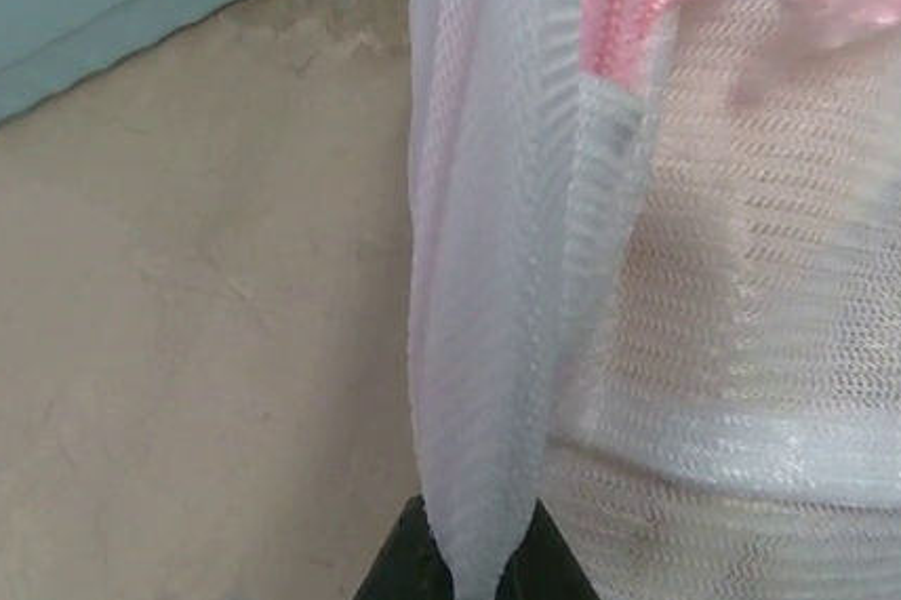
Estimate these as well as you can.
Along the gripper's pointing direction, would the laundry bag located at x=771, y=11 lie beyond a 8.3 cm advance? (Y/N)
=> Y
is the laundry bag on the gripper's right side
(Y/N)
=> Y
In its own camera frame, must the tool tip rise or drop to point straight at the laundry bag?
=> up
